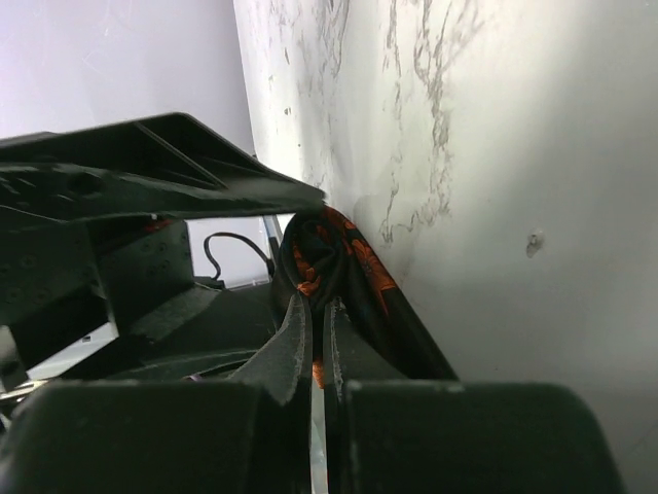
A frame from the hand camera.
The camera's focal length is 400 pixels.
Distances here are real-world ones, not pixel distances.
(1) How far is point <63, 202> away from point <353, 279>? Tell me briefly.
Solution: Roughly 3.8 in in a straight line.
(2) Is point <309, 208> out past 5 in from the camera?
Solution: Yes
(3) depth check: point <63, 202> vs point <363, 216>, which is farther
Answer in a sentence.
Solution: Point <363, 216> is deeper.
(4) Estimate how far from the lens point <404, 342> is. Answer in a sentence.
Solution: Point <404, 342> sits about 4.6 in away.
(5) What's the depth of point <353, 279> in this frame? Tell me briefly.
Solution: Close to 5.6 in.
(6) Guess how far point <569, 97> is from the lens. Answer in a sentence.
Solution: That's 2.1 in.
